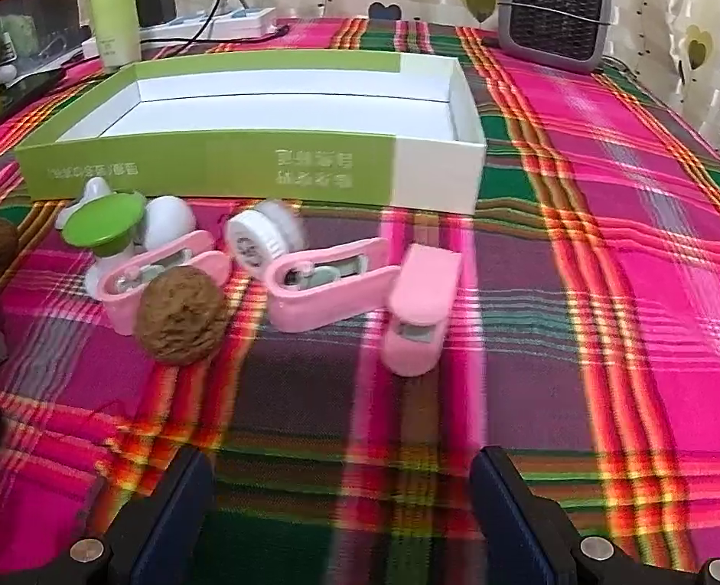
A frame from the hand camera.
(1) For the log: distance between pixel (239, 561) and the grey small heater at pixel (555, 10), in millimeters?
Solution: about 515 millimetres
(2) What distance separates the green bottle at pixel (115, 6) from the camera, in millimeters?
Solution: about 370 millimetres
(3) I need to know which of pixel (354, 478) and the green-topped white stand at pixel (103, 224) is farther from the camera.
Solution: the green-topped white stand at pixel (103, 224)
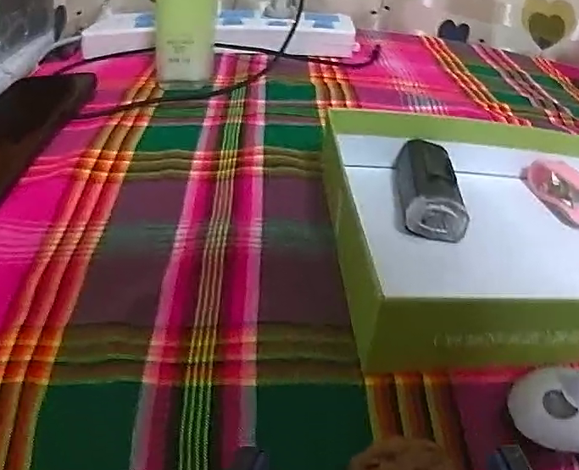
(4) For the log: distance between the box at pixel (555, 331) and the tablecloth at pixel (209, 274), in millimeters?
Solution: about 135 millimetres
(5) What distance separates pixel (285, 349) from the camera, in millimeters?
Solution: about 180 millimetres
(6) I need to know which of the box at pixel (555, 331) and the tablecloth at pixel (209, 274) is farther from the camera.
Solution: the tablecloth
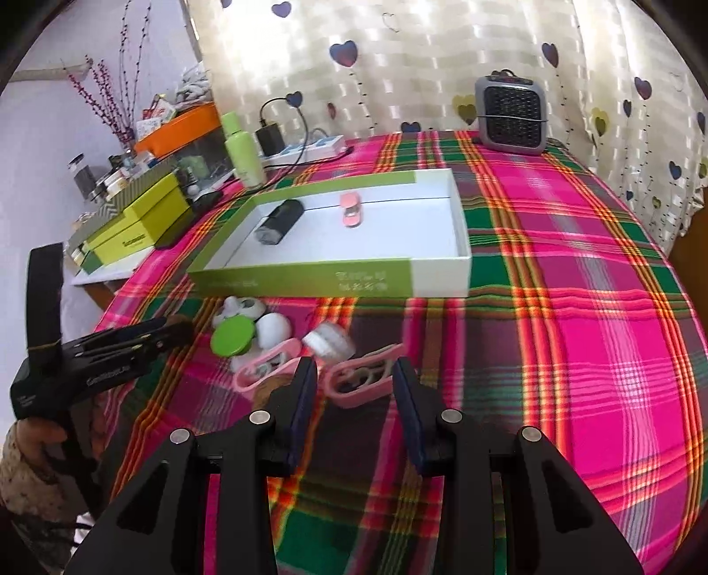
(7) For the log: distance between pixel (385, 278) and the green-and-white shallow box at pixel (310, 278), in millimeters?
Solution: about 54 millimetres
(8) What distance separates the green-and-white shallow box at pixel (310, 278) from the camera, in millimeters?
Solution: about 194 millimetres
(9) I need to know which of the white roll at pixel (329, 338) and the pink clip at pixel (351, 210) is farther from the camera.
Solution: the pink clip
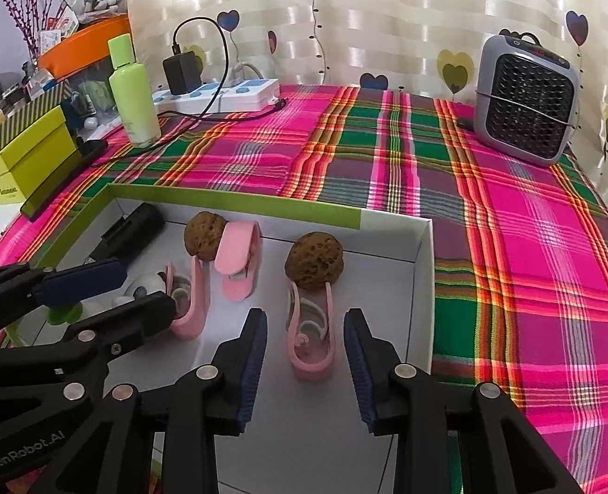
(10) For the log: distance between pixel (406, 107) and the grey fan heater at pixel (526, 103), in millimeters?
Solution: about 168 millimetres
(11) What distance separates pixel (250, 368) from the camera, in millimeters?
Solution: about 81 millimetres
(12) I need to know which of the grey fan heater at pixel (526, 103) and pixel (321, 382) is farther from the camera.
Solution: the grey fan heater at pixel (526, 103)
